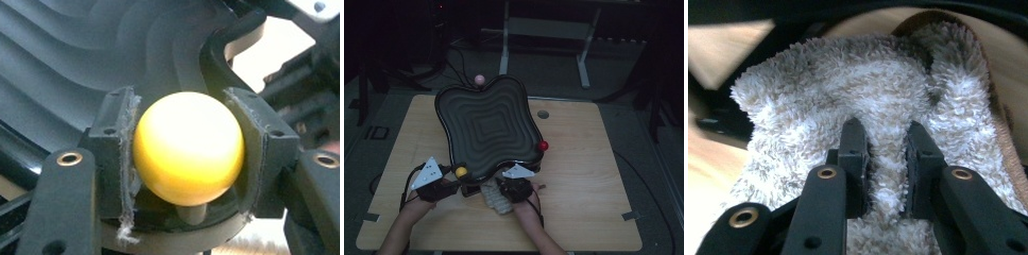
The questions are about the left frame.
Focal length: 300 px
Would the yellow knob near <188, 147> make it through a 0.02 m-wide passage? no
